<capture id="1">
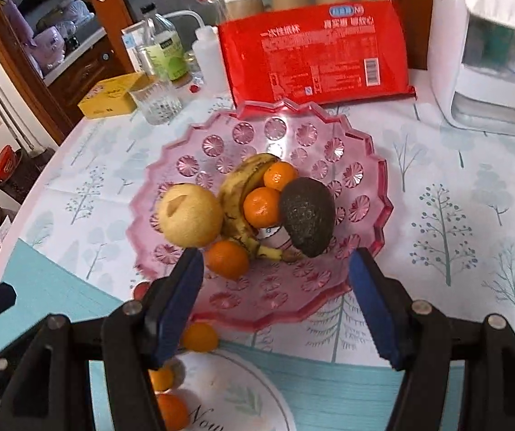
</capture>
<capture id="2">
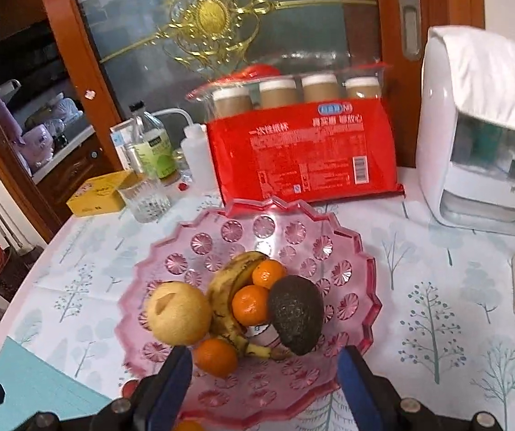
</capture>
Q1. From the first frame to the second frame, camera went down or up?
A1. up

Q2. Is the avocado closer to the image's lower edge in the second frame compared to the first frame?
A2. yes

